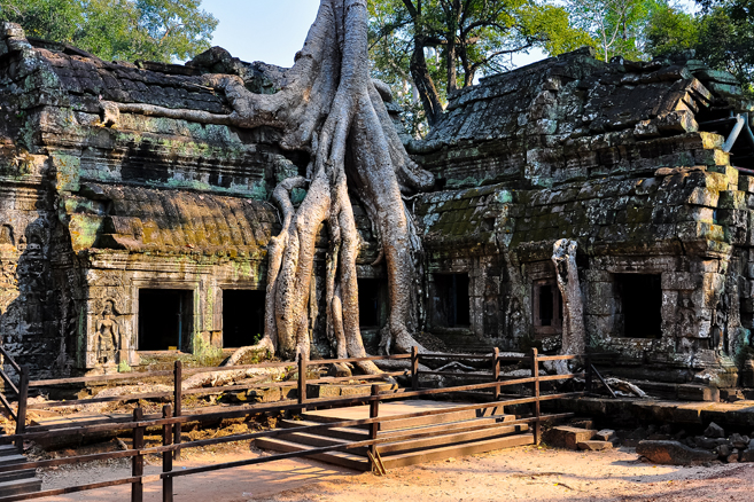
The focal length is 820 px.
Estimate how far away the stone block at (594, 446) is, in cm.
849.2
